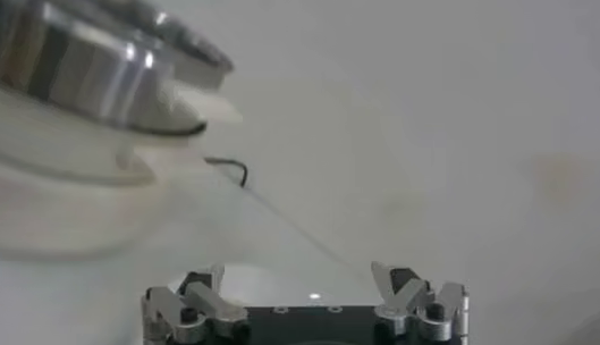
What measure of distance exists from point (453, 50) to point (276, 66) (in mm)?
288

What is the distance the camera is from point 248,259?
0.50 meters

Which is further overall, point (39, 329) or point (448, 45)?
point (448, 45)

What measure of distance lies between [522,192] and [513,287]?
14.6 centimetres

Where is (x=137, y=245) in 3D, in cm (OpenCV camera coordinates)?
(-16.9, 7.6, 37.8)

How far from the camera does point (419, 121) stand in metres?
0.60

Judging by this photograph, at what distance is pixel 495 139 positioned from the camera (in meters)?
0.57

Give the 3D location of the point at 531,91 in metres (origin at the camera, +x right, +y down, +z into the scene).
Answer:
(0.327, -0.114, 0.547)

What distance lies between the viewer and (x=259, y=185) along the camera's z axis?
0.70 metres

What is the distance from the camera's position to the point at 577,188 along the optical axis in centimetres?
54.3

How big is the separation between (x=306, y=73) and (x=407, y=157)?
222 mm

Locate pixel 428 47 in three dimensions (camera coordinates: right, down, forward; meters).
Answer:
(0.194, -0.190, 0.584)

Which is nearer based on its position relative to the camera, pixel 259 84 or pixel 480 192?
pixel 480 192

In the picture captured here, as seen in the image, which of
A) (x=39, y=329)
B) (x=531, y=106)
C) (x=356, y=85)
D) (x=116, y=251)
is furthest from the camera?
(x=356, y=85)

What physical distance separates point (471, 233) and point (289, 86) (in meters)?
0.38

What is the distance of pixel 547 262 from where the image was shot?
56.0 cm

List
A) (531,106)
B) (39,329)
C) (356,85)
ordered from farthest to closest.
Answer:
(356,85)
(531,106)
(39,329)

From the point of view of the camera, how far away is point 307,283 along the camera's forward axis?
553mm

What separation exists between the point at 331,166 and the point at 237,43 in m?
0.29

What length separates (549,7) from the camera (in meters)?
0.53

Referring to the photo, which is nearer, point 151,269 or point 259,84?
point 151,269

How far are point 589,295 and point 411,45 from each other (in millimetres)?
447

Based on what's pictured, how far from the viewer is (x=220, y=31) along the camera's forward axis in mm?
709
